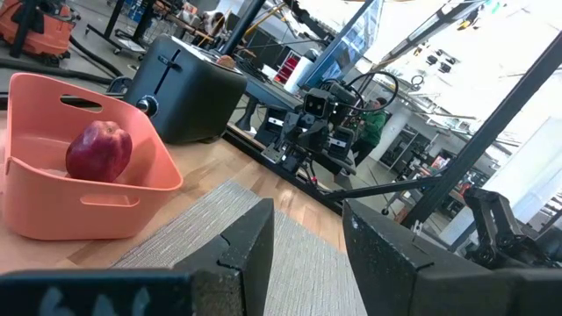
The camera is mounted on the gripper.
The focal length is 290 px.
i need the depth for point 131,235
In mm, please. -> I'd say 300 millimeters.
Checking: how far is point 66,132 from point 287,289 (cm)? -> Estimated: 35.9 centimeters.
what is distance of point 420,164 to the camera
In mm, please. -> I'd estimate 4549 millimeters.
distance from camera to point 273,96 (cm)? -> 108.7 centimeters, roughly.
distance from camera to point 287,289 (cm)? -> It's 37.6 centimeters away.
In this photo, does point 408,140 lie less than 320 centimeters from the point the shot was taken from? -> No.
